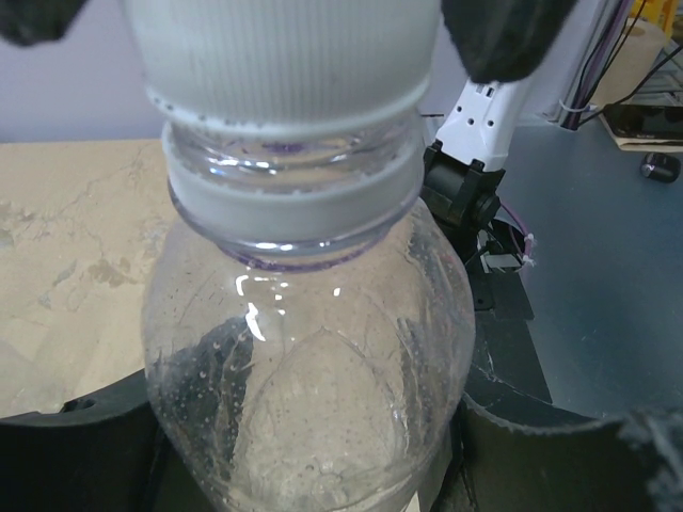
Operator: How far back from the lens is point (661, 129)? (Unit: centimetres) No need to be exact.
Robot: 64 centimeters
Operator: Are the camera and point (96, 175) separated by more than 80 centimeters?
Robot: no
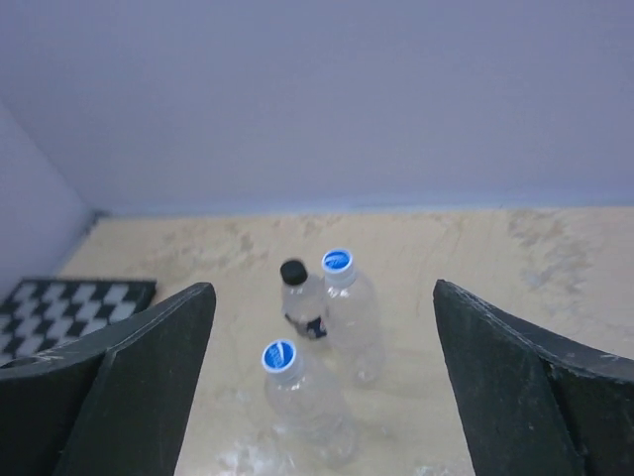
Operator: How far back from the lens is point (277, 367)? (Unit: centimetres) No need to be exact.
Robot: 30 centimeters
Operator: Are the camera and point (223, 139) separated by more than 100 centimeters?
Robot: no
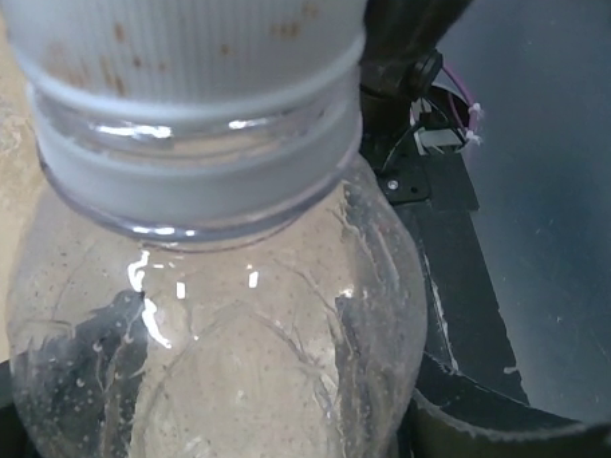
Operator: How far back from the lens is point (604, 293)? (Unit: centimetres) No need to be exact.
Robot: 45 centimeters
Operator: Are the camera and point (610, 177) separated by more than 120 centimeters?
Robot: no
